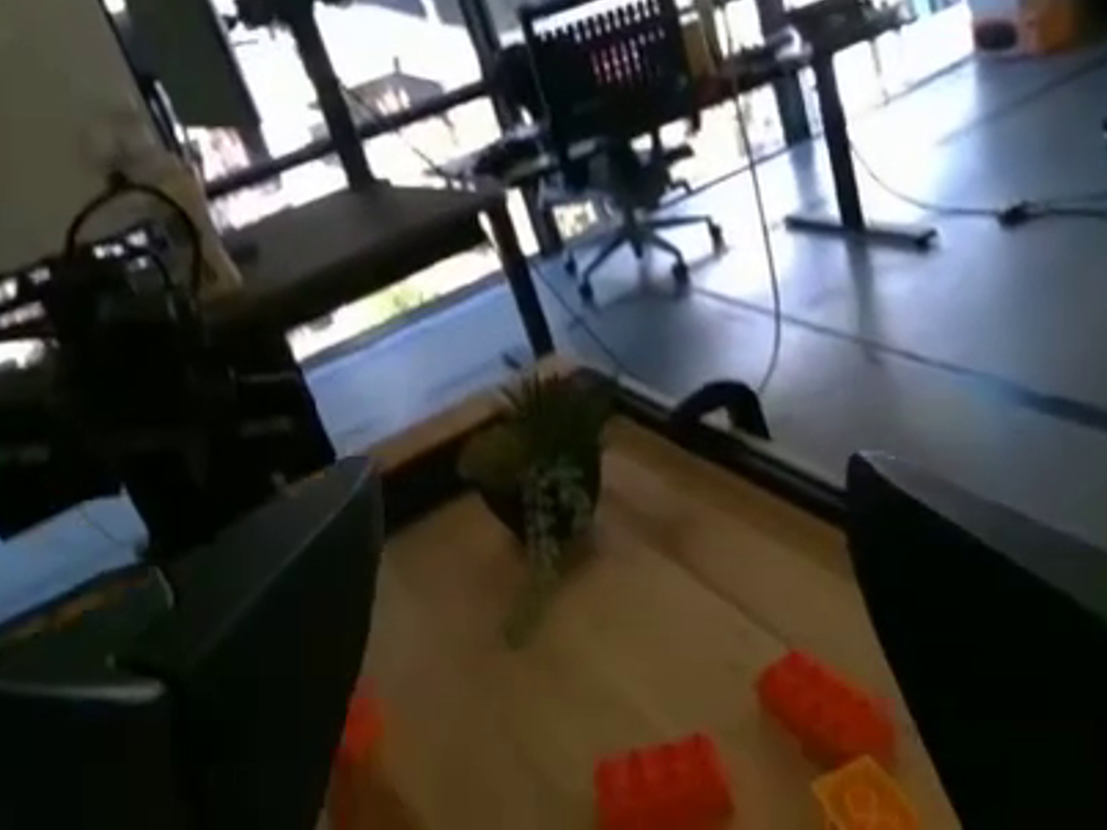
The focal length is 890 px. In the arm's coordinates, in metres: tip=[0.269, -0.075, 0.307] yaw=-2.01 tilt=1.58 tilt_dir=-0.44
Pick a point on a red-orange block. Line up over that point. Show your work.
Red-orange block: pixel (830, 715)
Going straight down, the gripper lands: below the picture
Gap right in the picture ≈ 0.047 m
Gap up in the picture ≈ 0.251 m
Picture right, in the arm's axes = (cos(yaw), sin(yaw)) = (cos(-2.01), sin(-2.01)) = (-0.425, -0.905)
Picture up, in the arm's axes = (-sin(yaw), cos(yaw)) = (0.905, -0.425)
Move = gap right * picture right + gap up * picture up = 0.047 * (-0.425, -0.905) + 0.251 * (0.905, -0.425) = (0.207, -0.149) m
New position = tip + move = (0.269, -0.075) + (0.207, -0.149) = (0.476, -0.224) m
Length of the move = sqrt(0.207^2 + (-0.149)^2) = 0.255 m
Lined up to begin with (within 0.02 m)? 0.255 >= 0.02, so no
